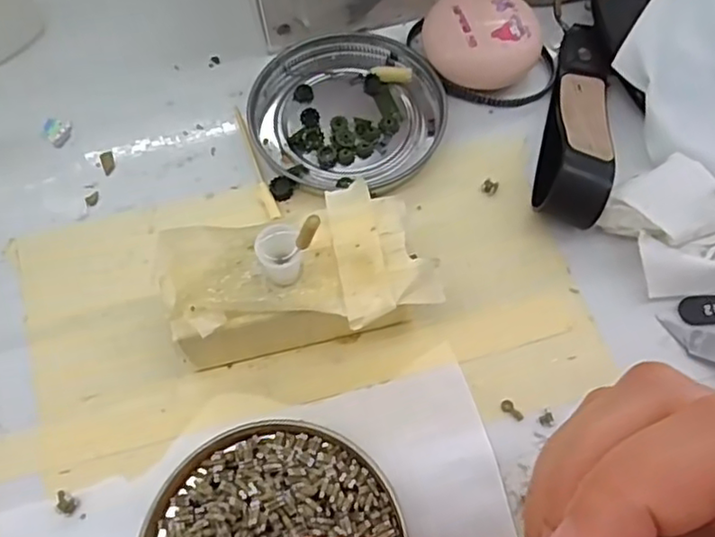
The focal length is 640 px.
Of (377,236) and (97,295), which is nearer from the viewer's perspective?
(377,236)

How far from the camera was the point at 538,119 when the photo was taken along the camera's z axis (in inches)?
10.51

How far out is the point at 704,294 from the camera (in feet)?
0.748

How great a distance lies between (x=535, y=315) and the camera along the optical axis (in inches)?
9.04

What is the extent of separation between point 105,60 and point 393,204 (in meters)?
0.159

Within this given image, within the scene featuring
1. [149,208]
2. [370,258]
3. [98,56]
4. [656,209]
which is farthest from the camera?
[98,56]

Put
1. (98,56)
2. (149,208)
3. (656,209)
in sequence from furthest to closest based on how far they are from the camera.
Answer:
(98,56)
(149,208)
(656,209)

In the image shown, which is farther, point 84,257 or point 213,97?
point 213,97

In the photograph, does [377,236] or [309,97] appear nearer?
[377,236]

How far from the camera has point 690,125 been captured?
25.1 centimetres

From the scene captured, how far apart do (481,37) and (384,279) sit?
119 millimetres

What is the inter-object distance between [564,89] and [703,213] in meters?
0.077

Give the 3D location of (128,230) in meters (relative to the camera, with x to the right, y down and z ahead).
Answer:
(-0.088, -0.015, 0.247)

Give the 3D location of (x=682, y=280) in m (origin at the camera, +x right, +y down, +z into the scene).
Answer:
(0.113, 0.004, 0.223)

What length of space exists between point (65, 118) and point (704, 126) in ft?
0.861

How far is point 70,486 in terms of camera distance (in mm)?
206

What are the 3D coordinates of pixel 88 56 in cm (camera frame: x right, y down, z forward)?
(-12.0, -9.5, 28.6)

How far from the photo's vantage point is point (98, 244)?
24.4 cm

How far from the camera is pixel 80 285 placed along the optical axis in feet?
0.779

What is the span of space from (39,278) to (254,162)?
0.303 ft

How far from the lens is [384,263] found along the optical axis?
0.202 m

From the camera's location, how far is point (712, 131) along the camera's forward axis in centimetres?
25.2

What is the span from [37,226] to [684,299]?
0.244 metres
